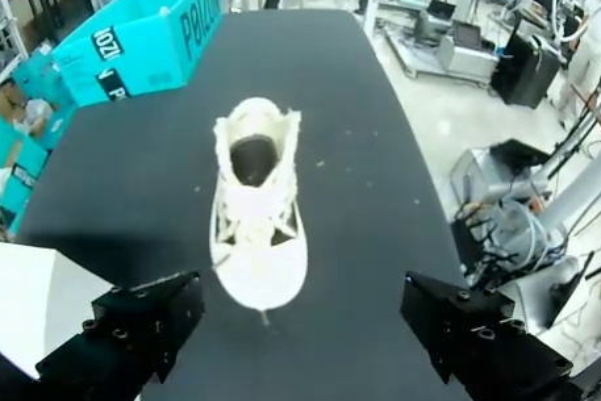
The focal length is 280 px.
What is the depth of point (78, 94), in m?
0.421
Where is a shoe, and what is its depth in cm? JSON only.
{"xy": [255, 201], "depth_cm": 23.8}
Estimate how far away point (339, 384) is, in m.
0.215
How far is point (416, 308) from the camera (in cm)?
8.6
